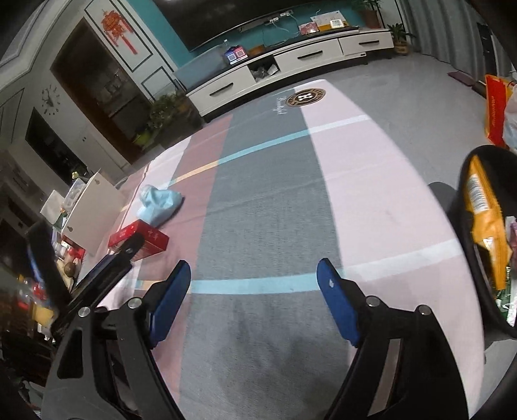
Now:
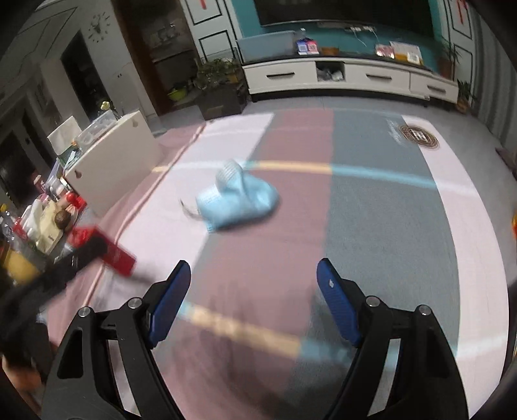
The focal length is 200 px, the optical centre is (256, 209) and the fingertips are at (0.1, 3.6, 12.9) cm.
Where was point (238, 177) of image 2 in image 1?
[149, 194]
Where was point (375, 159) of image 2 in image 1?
[254, 137]
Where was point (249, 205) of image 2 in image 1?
[159, 208]
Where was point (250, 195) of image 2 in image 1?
[160, 202]
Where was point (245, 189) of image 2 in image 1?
[155, 199]
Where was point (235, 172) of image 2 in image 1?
[148, 191]
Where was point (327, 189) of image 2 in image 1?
[213, 177]
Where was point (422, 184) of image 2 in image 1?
[294, 137]
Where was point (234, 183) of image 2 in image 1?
[148, 198]
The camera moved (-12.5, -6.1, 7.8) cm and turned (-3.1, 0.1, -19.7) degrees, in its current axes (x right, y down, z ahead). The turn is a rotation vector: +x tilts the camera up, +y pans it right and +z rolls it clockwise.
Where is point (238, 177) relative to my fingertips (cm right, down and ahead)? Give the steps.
Match in image 1: (149, 194)
Lens distortion: too large to triangulate
Estimated depth ≈ 18.7 cm
Right of the camera = (x − centre x) × depth / focal length = (238 − 256) × 18.7 / 200 = -1.7 cm
Down from the camera = (y − centre y) × depth / focal length = (177 − 209) × 18.7 / 200 = -3.0 cm
From the fingertips = (right, down, depth) − fingertips = (-1.7, -3.0, 18.7) − (0.1, 3.6, 12.9) = (-1.8, -6.6, 5.8) cm
Is that point where the fingertips would close? no
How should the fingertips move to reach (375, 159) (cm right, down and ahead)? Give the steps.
Match in image 1: (254, 137)
Lens distortion: too large to triangulate
Estimated depth ≈ 23.3 cm
Right of the camera ≈ 16.5 cm
Down from the camera ≈ -6.9 cm
From the fingertips = (right, down, depth) − fingertips = (16.5, -6.9, 23.3) − (0.1, 3.6, 12.9) = (16.4, -10.5, 10.4) cm
Is that point where the fingertips would close? no
